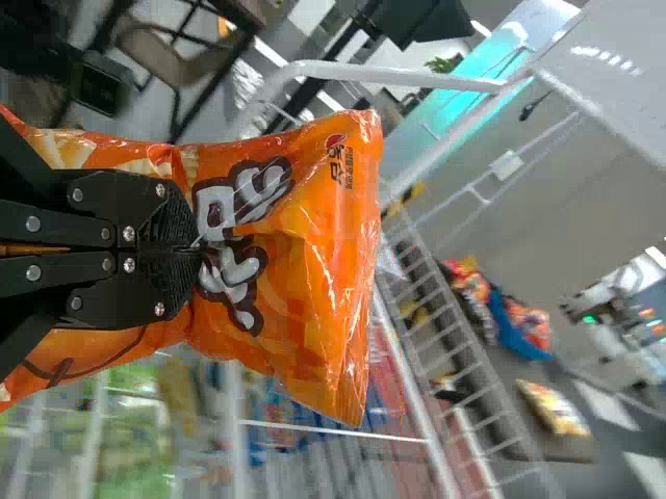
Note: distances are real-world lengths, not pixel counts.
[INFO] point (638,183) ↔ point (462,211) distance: 70 cm
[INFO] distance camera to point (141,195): 14 cm
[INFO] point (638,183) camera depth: 166 cm
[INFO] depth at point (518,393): 128 cm
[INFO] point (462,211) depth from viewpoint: 188 cm
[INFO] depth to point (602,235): 184 cm
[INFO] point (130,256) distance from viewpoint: 13 cm
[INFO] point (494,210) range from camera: 180 cm
